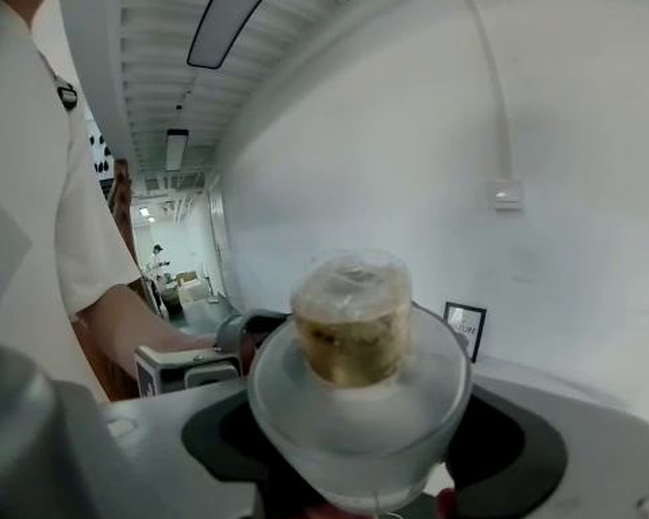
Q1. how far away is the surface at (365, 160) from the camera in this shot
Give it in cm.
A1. About 84.3 centimetres

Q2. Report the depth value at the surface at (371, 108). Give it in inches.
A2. About 30.1 inches

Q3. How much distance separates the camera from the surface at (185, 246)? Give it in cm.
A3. About 471.6 centimetres

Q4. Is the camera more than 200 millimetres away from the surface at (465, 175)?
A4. Yes

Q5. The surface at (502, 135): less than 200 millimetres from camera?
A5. No

